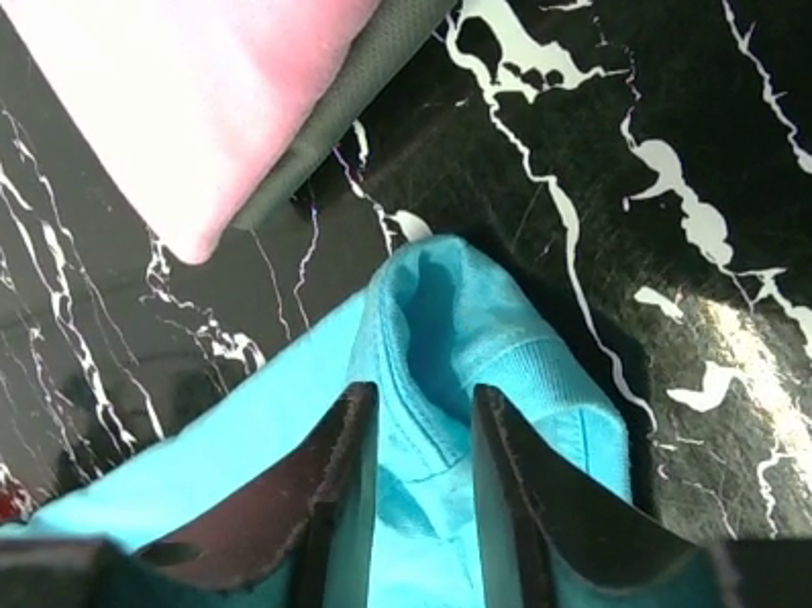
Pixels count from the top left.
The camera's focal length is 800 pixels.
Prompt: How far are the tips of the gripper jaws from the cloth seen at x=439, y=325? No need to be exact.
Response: About 4 cm.

